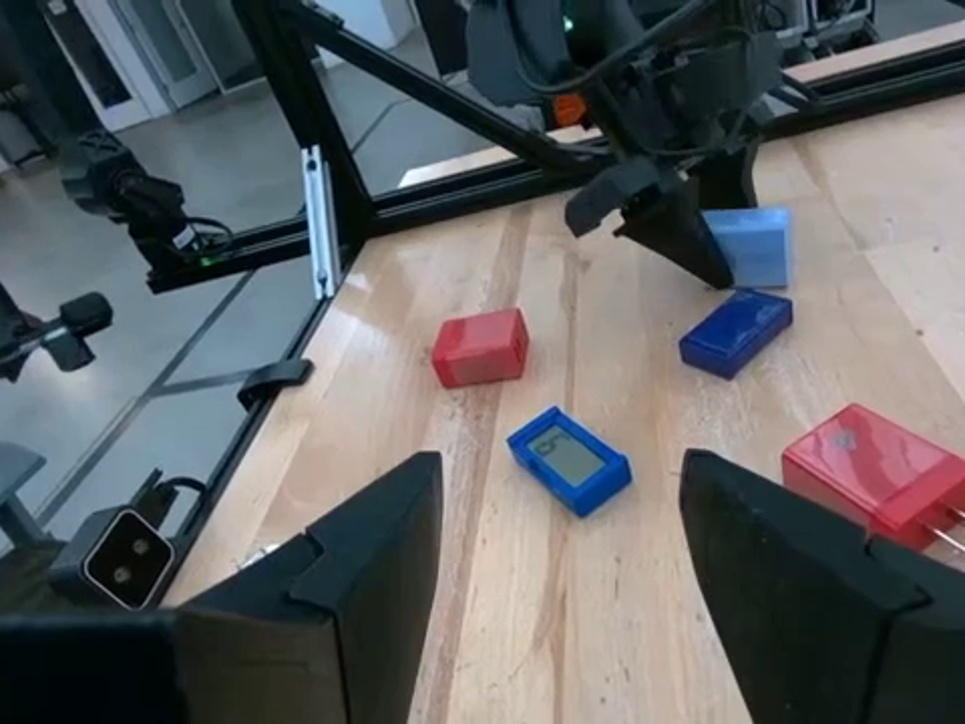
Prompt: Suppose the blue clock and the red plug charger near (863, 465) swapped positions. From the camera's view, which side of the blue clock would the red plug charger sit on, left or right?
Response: left

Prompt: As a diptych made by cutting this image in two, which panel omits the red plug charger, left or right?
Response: left

